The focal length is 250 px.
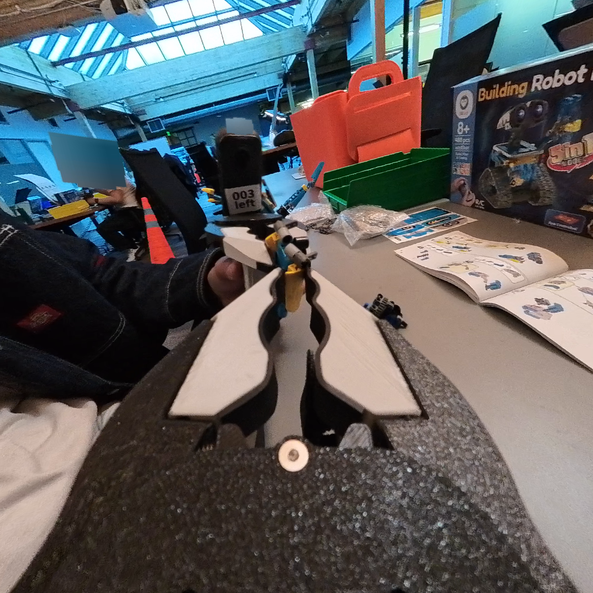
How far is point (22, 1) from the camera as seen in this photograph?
3117 mm

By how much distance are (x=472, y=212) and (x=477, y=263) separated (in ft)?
0.858

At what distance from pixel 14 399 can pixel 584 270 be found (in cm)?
69.3

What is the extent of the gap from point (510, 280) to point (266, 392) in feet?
1.187

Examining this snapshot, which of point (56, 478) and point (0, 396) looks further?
point (0, 396)

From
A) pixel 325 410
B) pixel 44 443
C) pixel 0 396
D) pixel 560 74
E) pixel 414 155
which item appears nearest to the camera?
pixel 325 410

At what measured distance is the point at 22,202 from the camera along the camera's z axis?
3.738 meters

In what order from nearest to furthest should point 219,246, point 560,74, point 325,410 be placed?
point 325,410 → point 219,246 → point 560,74

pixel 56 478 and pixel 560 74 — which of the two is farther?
pixel 560 74

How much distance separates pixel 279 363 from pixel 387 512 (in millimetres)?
257

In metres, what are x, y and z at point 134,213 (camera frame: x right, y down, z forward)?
(-1.901, -0.975, 2.914)

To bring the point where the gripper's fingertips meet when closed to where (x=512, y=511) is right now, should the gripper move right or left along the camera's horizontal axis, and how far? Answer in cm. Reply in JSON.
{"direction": "right", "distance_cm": 4.2}

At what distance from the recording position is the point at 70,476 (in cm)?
23.1

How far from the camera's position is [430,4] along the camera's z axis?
478.6 centimetres

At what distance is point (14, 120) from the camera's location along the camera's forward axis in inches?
186.83

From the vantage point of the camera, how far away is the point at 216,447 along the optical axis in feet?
0.190

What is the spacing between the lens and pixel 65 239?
1.163ft

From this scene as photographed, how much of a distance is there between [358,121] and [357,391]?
2.663 ft

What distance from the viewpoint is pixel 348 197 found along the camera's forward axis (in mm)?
575

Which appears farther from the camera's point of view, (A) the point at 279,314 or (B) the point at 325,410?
(A) the point at 279,314

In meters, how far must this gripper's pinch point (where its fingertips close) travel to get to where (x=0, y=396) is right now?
0.388

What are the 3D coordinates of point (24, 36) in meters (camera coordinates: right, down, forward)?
(-3.619, -3.459, 3.315)

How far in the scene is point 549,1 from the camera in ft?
9.935

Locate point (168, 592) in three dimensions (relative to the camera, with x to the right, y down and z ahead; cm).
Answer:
(-1.9, 4.3, 3.6)

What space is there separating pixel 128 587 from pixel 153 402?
1.39 inches

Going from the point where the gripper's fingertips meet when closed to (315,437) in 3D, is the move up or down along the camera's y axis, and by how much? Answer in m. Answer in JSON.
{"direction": "down", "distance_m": 0.137}

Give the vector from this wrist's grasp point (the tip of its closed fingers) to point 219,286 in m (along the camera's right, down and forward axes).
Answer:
(-0.099, 0.003, 0.167)
